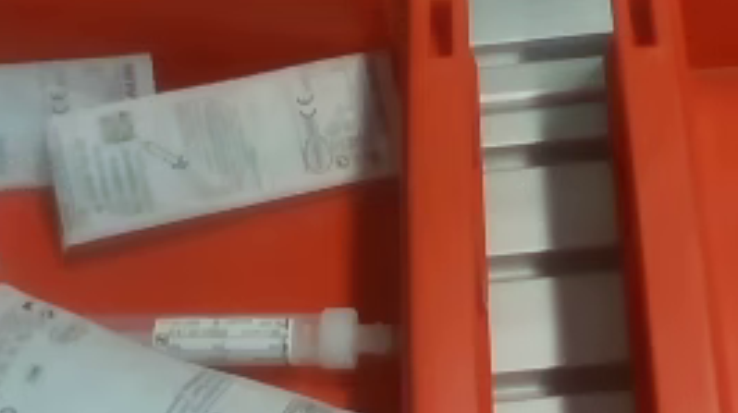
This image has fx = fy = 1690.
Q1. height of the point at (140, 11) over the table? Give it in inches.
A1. 1.9 inches

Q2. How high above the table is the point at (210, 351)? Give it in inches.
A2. 0.6 inches

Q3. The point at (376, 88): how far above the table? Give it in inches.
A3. 0.7 inches

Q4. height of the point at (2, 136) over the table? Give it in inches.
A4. 0.6 inches

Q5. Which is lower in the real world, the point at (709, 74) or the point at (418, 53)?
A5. the point at (709, 74)

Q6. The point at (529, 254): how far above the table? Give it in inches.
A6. 0.0 inches

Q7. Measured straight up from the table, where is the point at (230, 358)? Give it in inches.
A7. 0.6 inches

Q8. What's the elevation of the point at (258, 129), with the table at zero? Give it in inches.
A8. 0.7 inches

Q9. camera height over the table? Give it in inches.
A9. 17.7 inches

